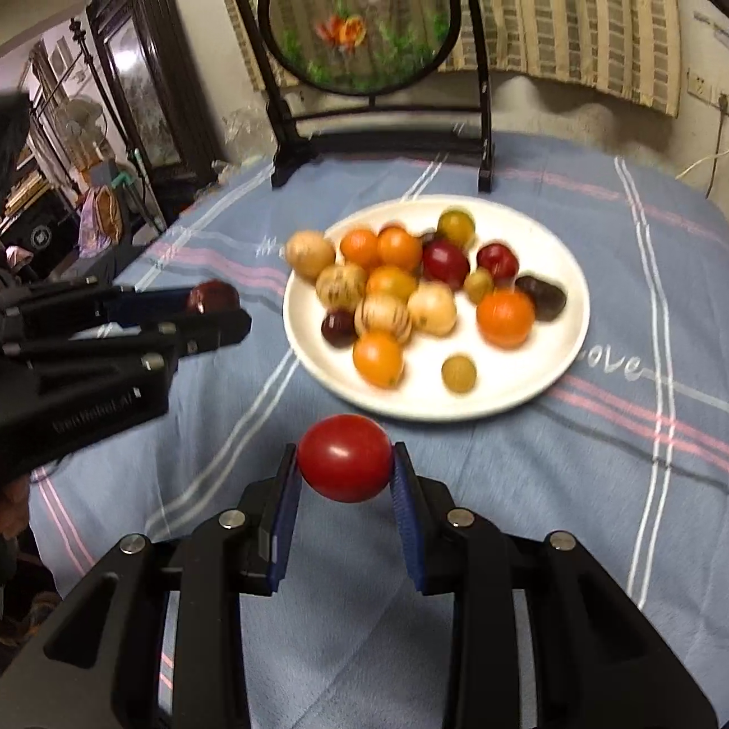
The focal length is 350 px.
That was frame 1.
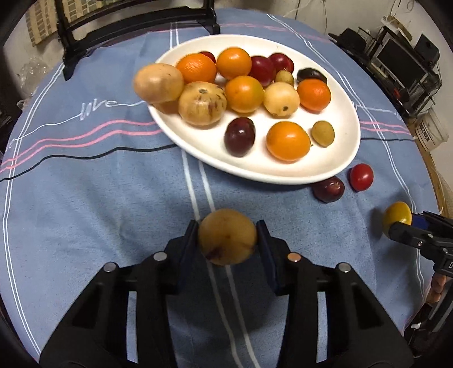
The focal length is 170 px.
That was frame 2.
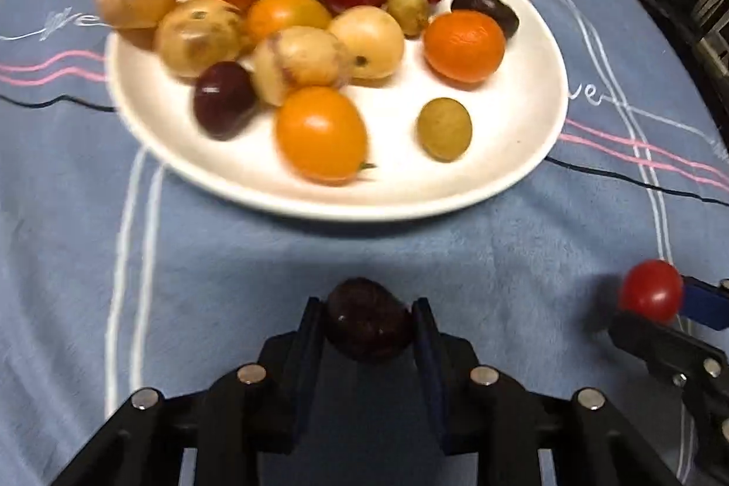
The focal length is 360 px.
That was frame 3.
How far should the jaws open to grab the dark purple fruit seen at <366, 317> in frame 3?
0.030 m.
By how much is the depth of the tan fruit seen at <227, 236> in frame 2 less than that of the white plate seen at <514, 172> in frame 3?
0.034 m.
